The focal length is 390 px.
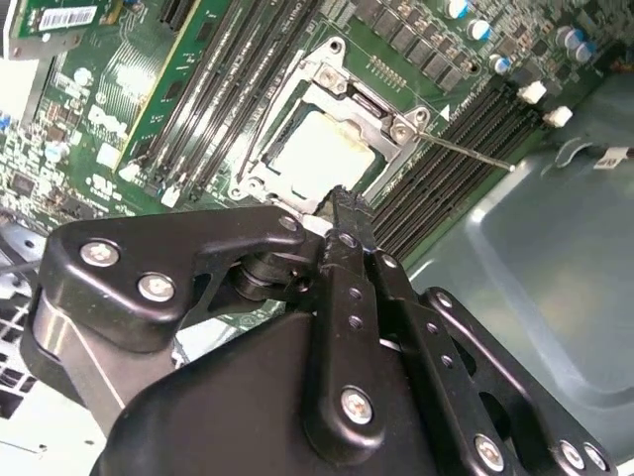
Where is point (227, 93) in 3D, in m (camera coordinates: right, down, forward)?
(-0.043, -0.070, 0.194)

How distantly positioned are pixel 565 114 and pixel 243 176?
16.4cm

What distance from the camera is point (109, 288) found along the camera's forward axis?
6.4 centimetres

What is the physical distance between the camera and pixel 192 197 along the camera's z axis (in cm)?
21.8

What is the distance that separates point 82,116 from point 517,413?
226 millimetres

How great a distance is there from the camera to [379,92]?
0.197m

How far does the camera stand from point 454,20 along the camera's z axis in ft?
0.589

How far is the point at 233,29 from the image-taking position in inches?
7.04

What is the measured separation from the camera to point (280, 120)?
0.202 m

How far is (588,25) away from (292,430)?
0.220m

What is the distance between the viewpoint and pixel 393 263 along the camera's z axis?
0.130 metres

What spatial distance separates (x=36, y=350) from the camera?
7.3 cm

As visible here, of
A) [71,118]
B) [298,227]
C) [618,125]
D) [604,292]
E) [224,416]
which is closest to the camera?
[224,416]

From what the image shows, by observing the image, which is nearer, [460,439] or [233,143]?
[460,439]

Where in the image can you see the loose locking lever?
[467,152]

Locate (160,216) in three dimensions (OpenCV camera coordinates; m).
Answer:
(-0.034, -0.004, 0.087)

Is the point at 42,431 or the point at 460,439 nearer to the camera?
the point at 460,439

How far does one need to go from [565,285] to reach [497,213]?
0.066m
